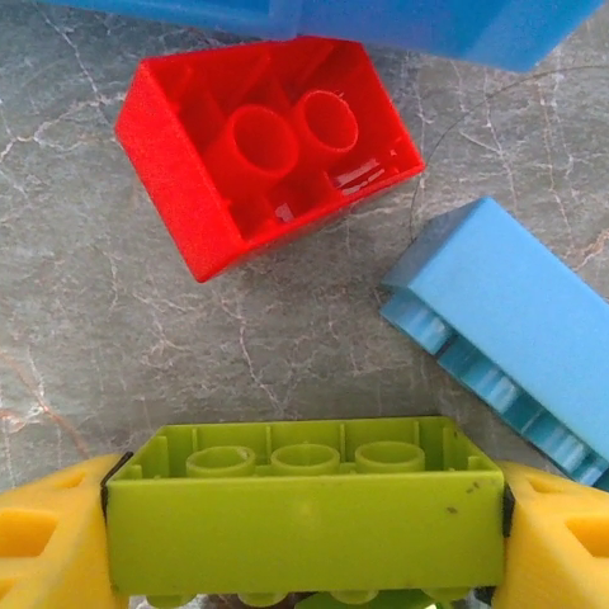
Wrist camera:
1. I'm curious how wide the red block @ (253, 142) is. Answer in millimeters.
Around 32 mm across.
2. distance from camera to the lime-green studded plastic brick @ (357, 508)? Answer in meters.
Roughly 0.074 m.
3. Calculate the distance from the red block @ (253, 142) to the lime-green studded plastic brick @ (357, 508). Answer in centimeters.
Close to 6.1 cm.
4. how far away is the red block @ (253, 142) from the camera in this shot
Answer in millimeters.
Maybe 84 mm.
